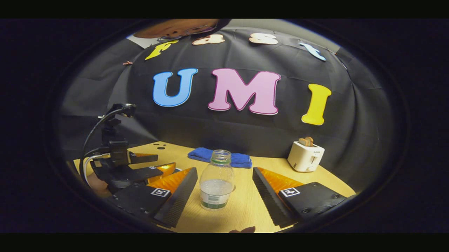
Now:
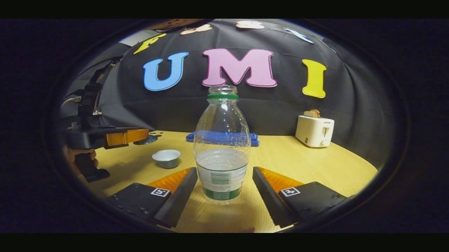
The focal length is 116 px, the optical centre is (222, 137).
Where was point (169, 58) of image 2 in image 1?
[179, 73]
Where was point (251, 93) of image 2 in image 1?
[252, 120]
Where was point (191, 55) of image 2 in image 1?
[200, 73]
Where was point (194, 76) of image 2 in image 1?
[202, 96]
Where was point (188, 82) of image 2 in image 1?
[195, 102]
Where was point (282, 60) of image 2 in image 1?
[288, 84]
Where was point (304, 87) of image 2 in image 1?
[304, 115]
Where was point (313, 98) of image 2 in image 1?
[311, 125]
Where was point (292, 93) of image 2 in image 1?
[291, 121]
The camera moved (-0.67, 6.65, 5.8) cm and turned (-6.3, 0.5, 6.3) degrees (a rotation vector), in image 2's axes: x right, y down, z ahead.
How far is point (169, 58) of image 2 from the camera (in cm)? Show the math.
In image 1: (179, 73)
Lens distortion: too large to triangulate
Estimated depth ≈ 53.7 cm
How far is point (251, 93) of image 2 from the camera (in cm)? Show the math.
In image 1: (252, 120)
Lens distortion: too large to triangulate
Estimated depth ≈ 60.0 cm
